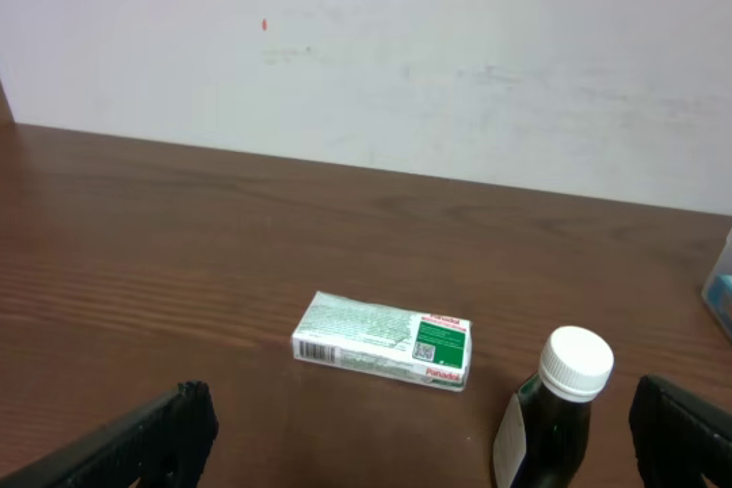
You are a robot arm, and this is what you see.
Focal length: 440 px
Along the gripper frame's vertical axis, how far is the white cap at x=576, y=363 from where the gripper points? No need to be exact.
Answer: down by 6 cm
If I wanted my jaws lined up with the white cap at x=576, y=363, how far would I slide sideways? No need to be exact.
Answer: right by 7 cm
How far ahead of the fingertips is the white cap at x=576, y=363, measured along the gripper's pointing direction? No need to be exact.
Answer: 8 cm
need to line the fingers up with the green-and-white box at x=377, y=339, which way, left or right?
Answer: left
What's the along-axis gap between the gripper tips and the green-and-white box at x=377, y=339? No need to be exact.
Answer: 17 cm
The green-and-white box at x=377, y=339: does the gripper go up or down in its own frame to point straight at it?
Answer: down
